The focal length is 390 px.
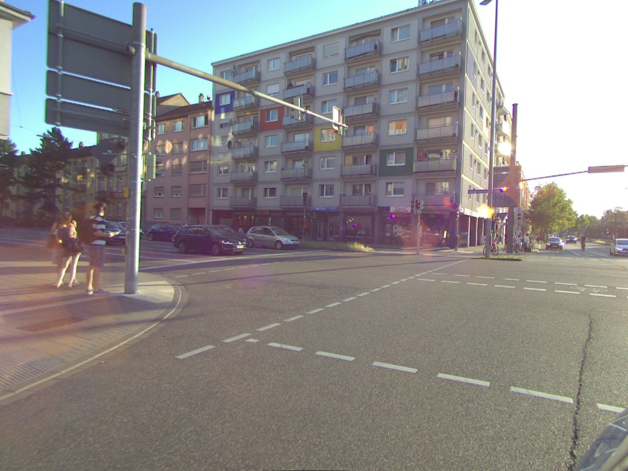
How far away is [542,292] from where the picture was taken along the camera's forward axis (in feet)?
30.2

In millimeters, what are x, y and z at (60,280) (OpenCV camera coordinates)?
(-5971, 1005, 9107)

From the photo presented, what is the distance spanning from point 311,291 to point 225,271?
4.73 m

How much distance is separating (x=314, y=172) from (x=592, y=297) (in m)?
33.6

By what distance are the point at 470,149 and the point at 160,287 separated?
106 ft

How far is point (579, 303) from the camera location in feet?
26.1

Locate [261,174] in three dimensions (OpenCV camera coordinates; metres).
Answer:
(-6.00, -6.71, 44.64)

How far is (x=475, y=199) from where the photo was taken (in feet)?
124

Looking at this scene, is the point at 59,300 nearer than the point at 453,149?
Yes

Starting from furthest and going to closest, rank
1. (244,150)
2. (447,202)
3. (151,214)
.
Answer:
(151,214) → (244,150) → (447,202)

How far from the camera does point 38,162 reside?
197ft

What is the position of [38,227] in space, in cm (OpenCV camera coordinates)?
(-4186, -126, 5871)

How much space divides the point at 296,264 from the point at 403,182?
76.3 ft

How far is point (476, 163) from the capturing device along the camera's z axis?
125 feet

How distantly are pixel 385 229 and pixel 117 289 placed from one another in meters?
33.2

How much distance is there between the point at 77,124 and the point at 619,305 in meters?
11.6

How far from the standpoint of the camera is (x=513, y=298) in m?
8.43

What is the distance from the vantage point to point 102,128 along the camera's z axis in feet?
28.1

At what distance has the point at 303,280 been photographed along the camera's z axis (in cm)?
1089

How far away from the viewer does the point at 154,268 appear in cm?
1411

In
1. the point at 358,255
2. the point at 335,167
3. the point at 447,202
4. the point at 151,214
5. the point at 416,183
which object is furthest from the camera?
the point at 151,214

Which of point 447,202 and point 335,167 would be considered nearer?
point 447,202

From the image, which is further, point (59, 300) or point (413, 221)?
point (413, 221)
